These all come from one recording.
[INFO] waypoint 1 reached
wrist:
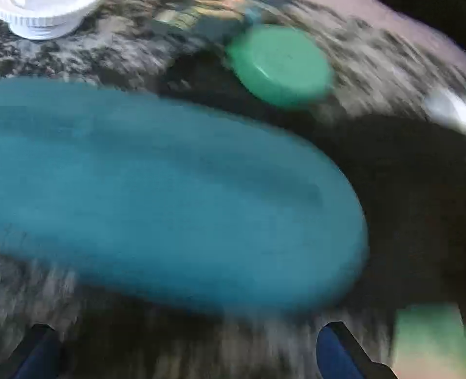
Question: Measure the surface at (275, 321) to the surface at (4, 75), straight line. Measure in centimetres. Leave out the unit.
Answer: 17.9

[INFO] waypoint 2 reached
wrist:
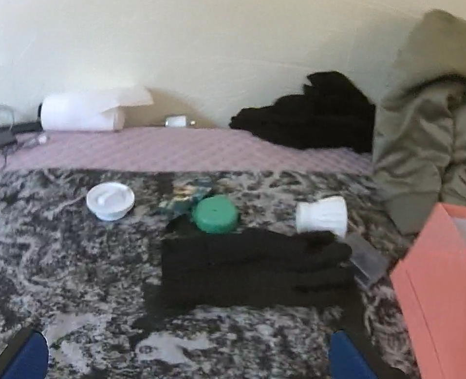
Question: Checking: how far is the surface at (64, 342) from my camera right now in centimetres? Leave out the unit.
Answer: 27.2

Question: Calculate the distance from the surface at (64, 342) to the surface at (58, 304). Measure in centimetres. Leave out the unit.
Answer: 5.5

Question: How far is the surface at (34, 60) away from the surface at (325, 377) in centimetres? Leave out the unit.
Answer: 81.4

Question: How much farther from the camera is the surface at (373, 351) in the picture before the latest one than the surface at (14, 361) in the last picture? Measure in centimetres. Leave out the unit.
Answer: 6.1

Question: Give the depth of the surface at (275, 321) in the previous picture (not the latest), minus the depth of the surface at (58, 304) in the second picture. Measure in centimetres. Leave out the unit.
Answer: -18.6

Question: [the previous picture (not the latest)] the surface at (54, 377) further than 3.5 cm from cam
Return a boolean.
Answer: true

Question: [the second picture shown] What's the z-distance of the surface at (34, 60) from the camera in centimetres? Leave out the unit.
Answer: 59.2

